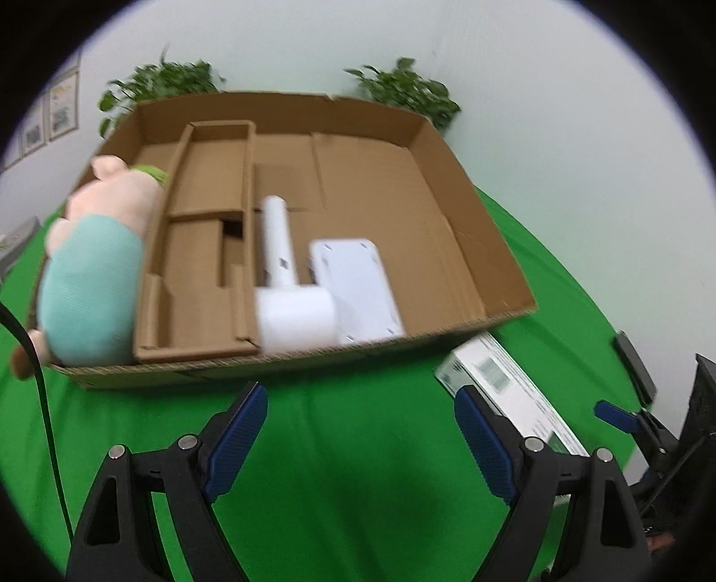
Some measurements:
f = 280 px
[INFO] the surface at (291, 334) depth (inches): 7
[INFO] greater camera distance (the surface at (404, 128), the surface at (402, 456)): surface at (404, 128)
[INFO] the surface at (370, 136) distance from lens (inches): 15
[INFO] the surface at (295, 289) to the surface at (404, 128) straight line (inches): 14
[INFO] depth of the surface at (441, 418) (inches): 9
